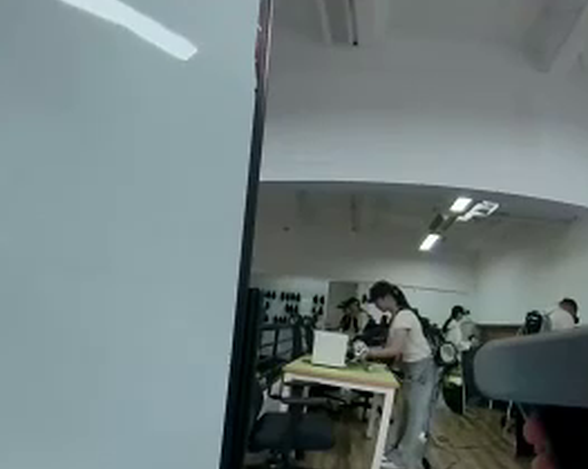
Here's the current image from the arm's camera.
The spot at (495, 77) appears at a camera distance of 2.5 meters.
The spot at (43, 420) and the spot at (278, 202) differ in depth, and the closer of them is the spot at (43, 420).
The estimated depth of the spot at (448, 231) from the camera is 4.6 meters.
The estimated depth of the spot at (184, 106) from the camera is 0.3 meters.
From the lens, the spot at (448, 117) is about 2.5 meters away.
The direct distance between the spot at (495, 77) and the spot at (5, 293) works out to 3.2 meters.
